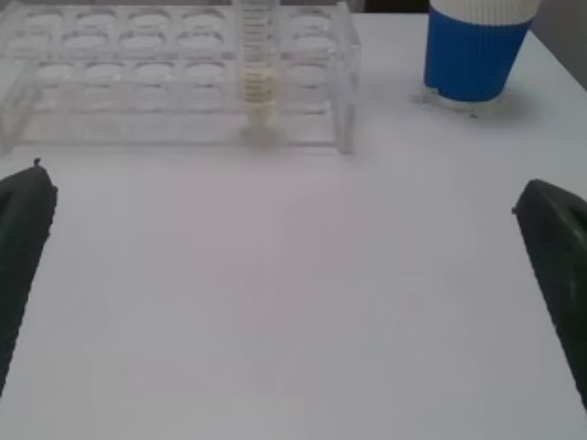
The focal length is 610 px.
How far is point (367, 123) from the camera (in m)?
0.445
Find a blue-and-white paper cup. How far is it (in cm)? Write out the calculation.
Pixel: (491, 27)
Opposite edges: (429, 28), (525, 34)
Apparent span = √((525 − 429)² + (34 − 28)²) = 96 px
True span ≈ 6.4 cm
Distance from the camera = focal length × true span ÷ apparent span = 610 × 6.4 ÷ 96 = 40.7 cm
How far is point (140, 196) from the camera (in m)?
0.378
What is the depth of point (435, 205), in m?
0.371
